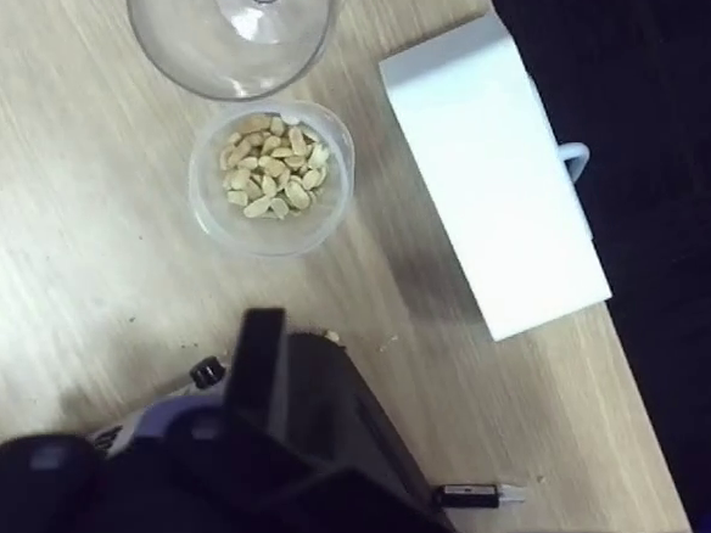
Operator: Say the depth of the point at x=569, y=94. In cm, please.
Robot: Around 141.6 centimeters.
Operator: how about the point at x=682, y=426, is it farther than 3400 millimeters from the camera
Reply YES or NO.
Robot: NO.
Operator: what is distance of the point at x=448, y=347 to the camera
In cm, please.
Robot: 61.6 centimeters, roughly.
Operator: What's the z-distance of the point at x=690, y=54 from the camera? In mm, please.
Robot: Maybe 1391 millimeters.
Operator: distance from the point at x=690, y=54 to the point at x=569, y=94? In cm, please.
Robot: It's about 19.7 centimeters.
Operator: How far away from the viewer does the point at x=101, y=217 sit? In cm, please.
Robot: The camera is 59.0 centimeters from the point at x=101, y=217.
